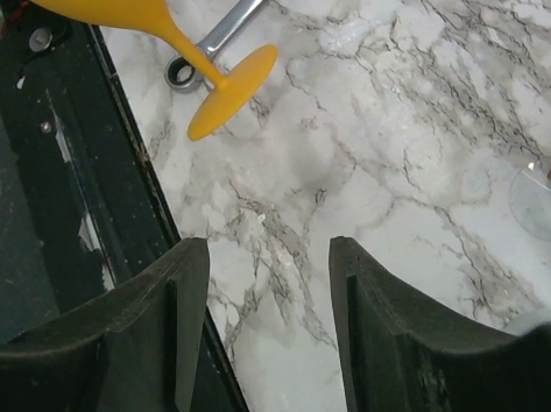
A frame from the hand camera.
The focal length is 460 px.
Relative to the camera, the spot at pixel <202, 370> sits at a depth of 36.9 cm.
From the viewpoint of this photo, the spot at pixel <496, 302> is 30.6 cm away.
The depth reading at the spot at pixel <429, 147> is 33.8 cm.
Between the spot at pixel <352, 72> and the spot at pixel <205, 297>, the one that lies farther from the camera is the spot at pixel <352, 72>.
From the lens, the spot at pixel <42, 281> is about 43.4 cm away.
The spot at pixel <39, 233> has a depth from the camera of 44.6 cm.
